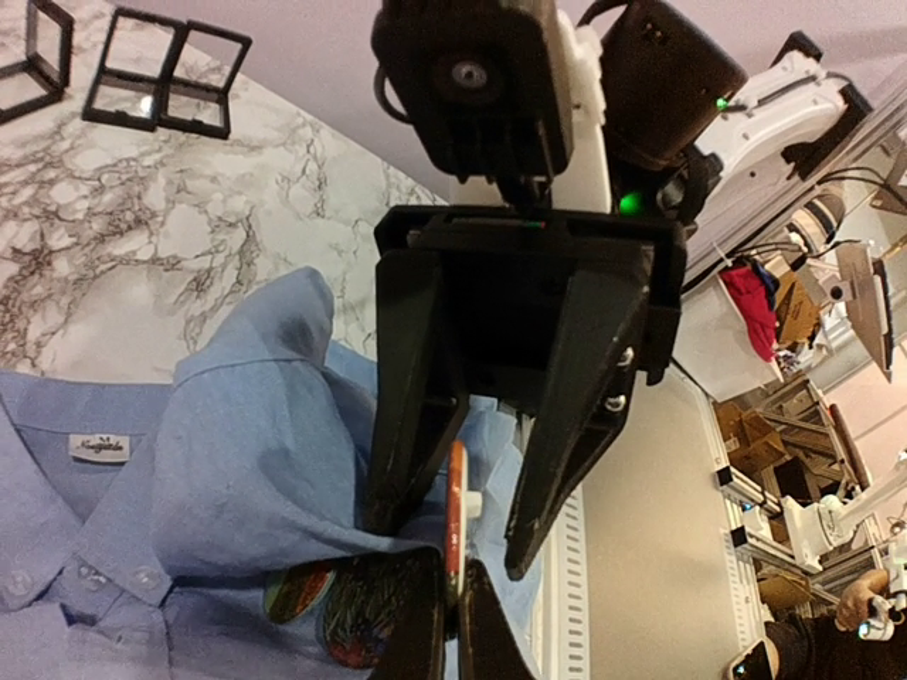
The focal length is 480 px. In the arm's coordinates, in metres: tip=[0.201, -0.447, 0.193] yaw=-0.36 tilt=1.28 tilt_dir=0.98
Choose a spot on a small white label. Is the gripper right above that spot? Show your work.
Small white label: pixel (87, 446)
Going straight down, the gripper lands at: (274, 628)
Error right in the image ~ -0.103 m
Error up in the image ~ 0.066 m
Image right, in the arm's axes = (cos(yaw), sin(yaw)) = (cos(-0.36), sin(-0.36)) = (0.936, -0.352)
Image up, in the arm's axes = (-sin(yaw), cos(yaw)) = (0.352, 0.936)
Move = error right * image right + error up * image up = -0.103 * (0.936, -0.352) + 0.066 * (0.352, 0.936) = (-0.073, 0.098) m
New position = tip + move = (0.201, -0.447) + (-0.073, 0.098) = (0.128, -0.349) m
Distance to move = sqrt((-0.073)**2 + 0.098**2) = 0.122 m
Lined up (within 0.02 m)? 0.122 >= 0.02, so no
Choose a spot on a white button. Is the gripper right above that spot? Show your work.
White button: pixel (146, 577)
Going straight down, the gripper lands at: (274, 628)
Error right in the image ~ -0.054 m
Error up in the image ~ 0.007 m
Image right, in the arm's axes = (cos(yaw), sin(yaw)) = (cos(-0.36), sin(-0.36)) = (0.936, -0.352)
Image up, in the arm's axes = (-sin(yaw), cos(yaw)) = (0.352, 0.936)
Move = error right * image right + error up * image up = -0.054 * (0.936, -0.352) + 0.007 * (0.352, 0.936) = (-0.048, 0.026) m
New position = tip + move = (0.201, -0.447) + (-0.048, 0.026) = (0.153, -0.421) m
Distance to move = sqrt((-0.048)**2 + 0.026**2) = 0.055 m
Lined up (within 0.02 m)? 0.055 >= 0.02, so no
